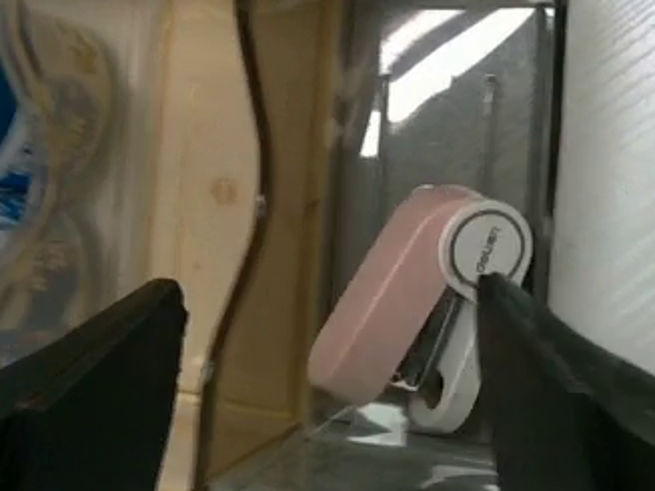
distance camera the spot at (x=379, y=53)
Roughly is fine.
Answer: About 25 cm.
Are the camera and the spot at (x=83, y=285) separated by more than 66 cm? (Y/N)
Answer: N.
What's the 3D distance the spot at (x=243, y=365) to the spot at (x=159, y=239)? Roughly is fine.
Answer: About 9 cm.
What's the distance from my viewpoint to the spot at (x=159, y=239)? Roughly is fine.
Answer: About 28 cm.
